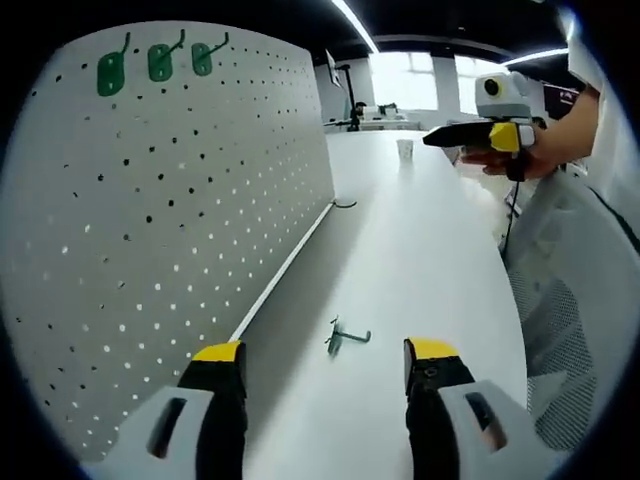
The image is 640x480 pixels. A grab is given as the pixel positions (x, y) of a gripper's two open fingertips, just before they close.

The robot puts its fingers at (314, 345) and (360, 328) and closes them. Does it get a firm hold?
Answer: Yes

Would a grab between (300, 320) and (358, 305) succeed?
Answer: No

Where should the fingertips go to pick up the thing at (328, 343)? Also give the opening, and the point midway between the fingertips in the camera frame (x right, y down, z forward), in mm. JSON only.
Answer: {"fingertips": [[311, 348], [365, 329]], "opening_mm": 63, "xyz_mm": [17, 103, 213]}

